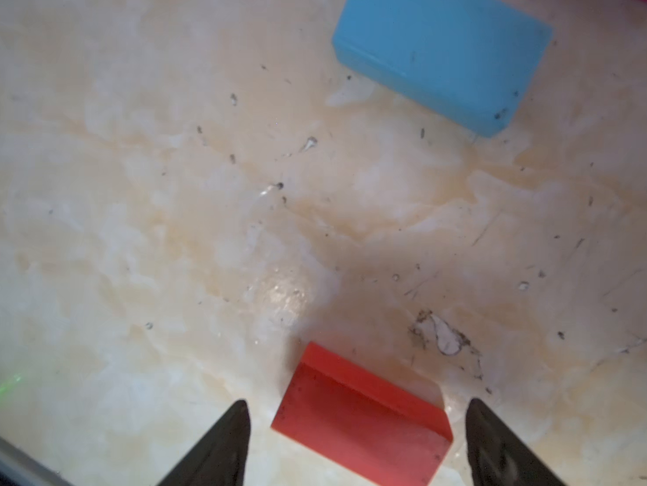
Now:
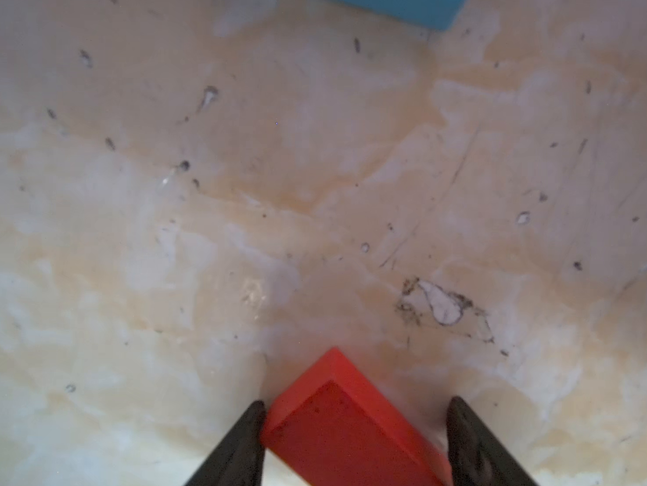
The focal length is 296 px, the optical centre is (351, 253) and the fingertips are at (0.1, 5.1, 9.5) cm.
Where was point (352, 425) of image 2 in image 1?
[355, 406]
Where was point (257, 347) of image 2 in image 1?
[295, 332]
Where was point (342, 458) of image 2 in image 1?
[342, 436]
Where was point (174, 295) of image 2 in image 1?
[245, 276]
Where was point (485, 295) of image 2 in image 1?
[482, 339]
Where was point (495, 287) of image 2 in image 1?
[491, 334]
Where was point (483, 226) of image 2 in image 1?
[490, 284]
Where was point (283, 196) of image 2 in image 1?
[344, 224]
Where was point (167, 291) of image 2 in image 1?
[240, 272]
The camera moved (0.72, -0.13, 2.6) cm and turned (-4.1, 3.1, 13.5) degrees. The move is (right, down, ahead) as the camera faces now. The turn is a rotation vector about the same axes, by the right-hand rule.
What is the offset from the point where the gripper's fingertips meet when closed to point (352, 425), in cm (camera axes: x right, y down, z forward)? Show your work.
Same point in image 1: (355, 406)
Lens distortion: small
With the camera's turn undone = (355, 406) rotated by (4.1, -3.1, -13.5) degrees = (371, 377)
Shift in y = 377 − 425 = -48 px
Pixels from centre = 377 − 253 = 124 px
Depth = (focal length × move down − pixels from centre × move ahead) / shift = (296 × (-0.13) − 124 × 2.6) / (-48) = (-38.48 − 322.4) / (-48) = -360.88 / (-48) = 7.5 cm
Right of the camera ≈ 0.0 cm
Down from the camera ≈ 4.1 cm
Offset = (right, down, depth) − fingertips = (0.0, 4.1, 7.5) − (0.1, 5.1, 9.5) = (-0.1, -1.0, -2.0) cm
Would the fingertips close on that exact spot? no
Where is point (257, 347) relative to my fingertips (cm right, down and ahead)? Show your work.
Same point in image 1: (295, 332)
Lens distortion: small
With the camera's turn undone = (295, 332) rotated by (4.1, -3.1, -13.5) degrees = (297, 323)
Shift in x = 297 − 257 = 40 px
Pixels from centre = 297 − 351 = -54 px
Depth = (focal length × move right − pixels from centre × move ahead) / shift = (296 × 0.72 − (-54) × 2.6) / 40 = (213.12 − (-140.4)) / 40 = 353.52 / 40 = 8.8 cm
Right of the camera ≈ -2.8 cm
Down from the camera ≈ 2.6 cm
Offset = (right, down, depth) − fingertips = (-2.8, 2.6, 8.8) − (0.1, 5.1, 9.5) = (-2.9, -2.5, -0.7) cm
Would the fingertips close on that exact spot? no
